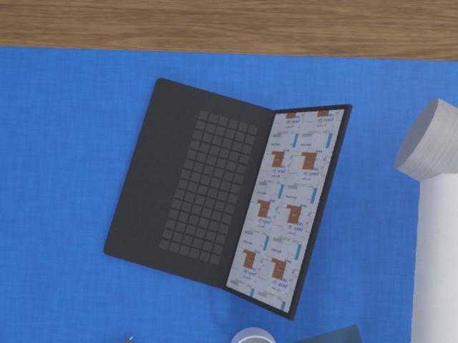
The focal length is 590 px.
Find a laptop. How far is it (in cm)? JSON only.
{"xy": [228, 192], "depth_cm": 108.2}
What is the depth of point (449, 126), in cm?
73.7
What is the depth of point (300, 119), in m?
1.016
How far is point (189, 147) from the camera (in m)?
1.090
